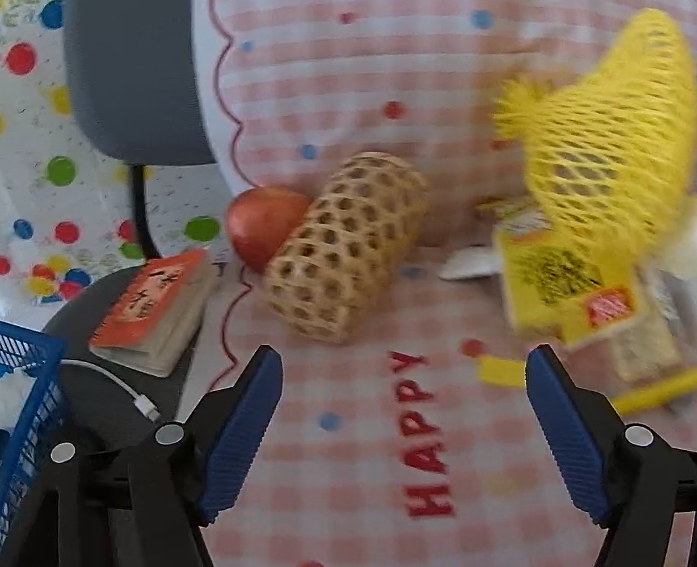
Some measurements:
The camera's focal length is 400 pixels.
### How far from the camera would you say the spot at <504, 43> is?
252 millimeters.

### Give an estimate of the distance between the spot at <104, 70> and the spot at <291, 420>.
Looks like 321 millimeters.

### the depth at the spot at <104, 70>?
I'd say 272 millimeters.

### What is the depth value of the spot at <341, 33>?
That's 257 millimeters.

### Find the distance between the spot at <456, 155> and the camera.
Around 311 millimeters.

